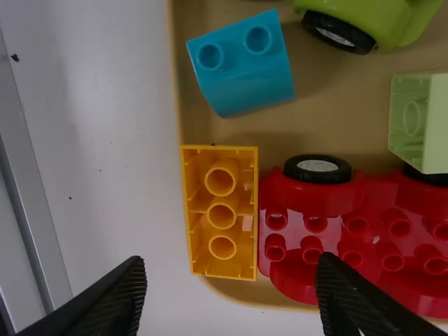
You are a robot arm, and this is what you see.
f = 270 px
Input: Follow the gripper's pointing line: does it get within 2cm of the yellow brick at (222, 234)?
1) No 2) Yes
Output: 2
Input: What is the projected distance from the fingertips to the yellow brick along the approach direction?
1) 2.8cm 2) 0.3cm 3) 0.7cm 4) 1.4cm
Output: 1
